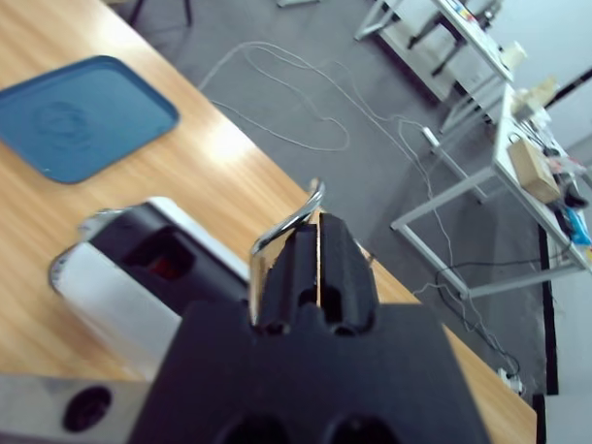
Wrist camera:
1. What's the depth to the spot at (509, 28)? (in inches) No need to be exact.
121 in
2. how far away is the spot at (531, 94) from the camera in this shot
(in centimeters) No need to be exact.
178 cm
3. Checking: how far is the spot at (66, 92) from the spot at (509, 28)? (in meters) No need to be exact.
4.19 m
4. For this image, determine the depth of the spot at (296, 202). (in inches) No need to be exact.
23 in
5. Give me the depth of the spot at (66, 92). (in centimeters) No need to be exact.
46 cm
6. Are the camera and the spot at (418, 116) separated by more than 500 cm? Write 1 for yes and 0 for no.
0
